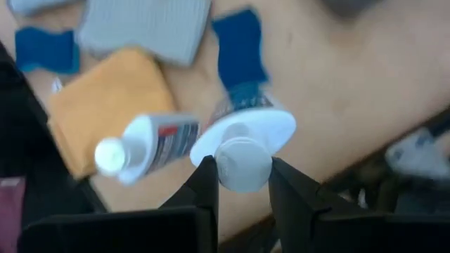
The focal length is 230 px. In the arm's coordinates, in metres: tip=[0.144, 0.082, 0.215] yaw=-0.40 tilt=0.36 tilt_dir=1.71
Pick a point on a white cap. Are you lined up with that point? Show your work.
White cap: at (242, 157)
Where the gripper would land: (248, 166)
Gap right in the image ≈ 0.000 m
Gap up in the image ≈ 0.006 m
Image right, in the arm's axes = (cos(yaw), sin(yaw)) = (cos(-0.40), sin(-0.40)) = (0.921, -0.389)
Image up, in the arm's axes = (-sin(yaw), cos(yaw)) = (0.389, 0.921)
Move = gap right × image right + gap up × image up = 0.000 × (0.921, -0.389) + 0.006 × (0.389, 0.921) = (0.002, 0.006) m
Goal = tip + move = (0.144, 0.082) + (0.002, 0.006) = (0.146, 0.088) m
Length of the move = √(0.002² + 0.006²) = 0.006 m
Lined up (within 0.02 m)? 0.006 < 0.02, so yes
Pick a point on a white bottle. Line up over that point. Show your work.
White bottle: at (157, 140)
Where the gripper would land: (248, 166)
Gap right in the image ≈ -0.091 m
Gap up in the image ≈ 0.000 m
Image right, in the arm's axes = (cos(yaw), sin(yaw)) = (cos(-0.40), sin(-0.40)) = (0.921, -0.389)
Image up, in the arm's axes = (-sin(yaw), cos(yaw)) = (0.389, 0.921)
Move = gap right × image right + gap up × image up = -0.091 × (0.921, -0.389) + 0.000 × (0.389, 0.921) = (-0.084, 0.035) m
Goal = tip + move = (0.144, 0.082) + (-0.084, 0.035) = (0.060, 0.117) m
Length of the move = √((-0.084)² + 0.035²) = 0.091 m
Lined up to begin with (within 0.02 m)? 0.091 ≥ 0.02, so no
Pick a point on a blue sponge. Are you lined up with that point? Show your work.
Blue sponge: at (47, 50)
Where the gripper would land: (248, 166)
Gap right in the image ≈ -0.352 m
Gap up in the image ≈ 0.131 m
Image right, in the arm's axes = (cos(yaw), sin(yaw)) = (cos(-0.40), sin(-0.40)) = (0.921, -0.389)
Image up, in the arm's axes = (-sin(yaw), cos(yaw)) = (0.389, 0.921)
Move = gap right × image right + gap up × image up = -0.352 × (0.921, -0.389) + 0.131 × (0.389, 0.921) = (-0.273, 0.258) m
Goal = tip + move = (0.144, 0.082) + (-0.273, 0.258) = (-0.129, 0.340) m
Length of the move = √((-0.273)² + 0.258²) = 0.376 m
Lined up (within 0.02 m)? 0.376 ≥ 0.02, so no
